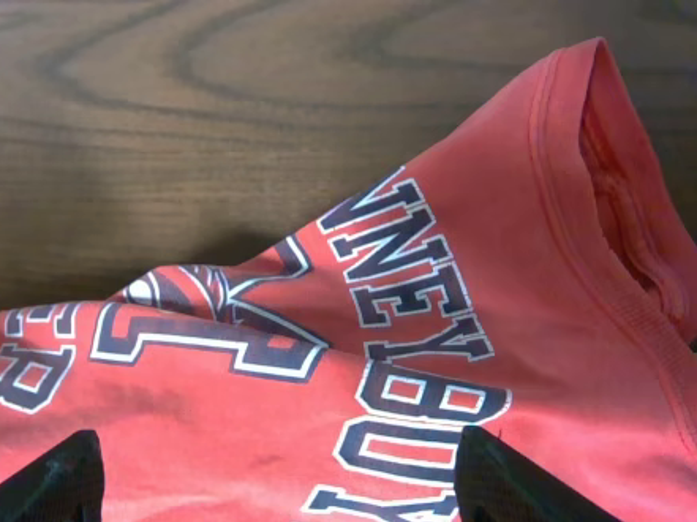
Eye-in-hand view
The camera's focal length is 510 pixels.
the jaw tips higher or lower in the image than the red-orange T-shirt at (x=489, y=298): lower
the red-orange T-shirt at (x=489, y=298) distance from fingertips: 133 millimeters
